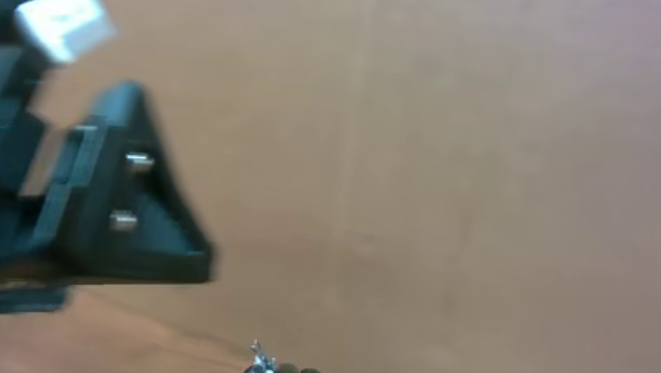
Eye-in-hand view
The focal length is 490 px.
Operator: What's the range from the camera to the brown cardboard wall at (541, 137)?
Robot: 0.463 metres
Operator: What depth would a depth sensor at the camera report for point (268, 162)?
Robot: 0.581 metres
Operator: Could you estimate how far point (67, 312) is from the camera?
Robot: 0.742 metres
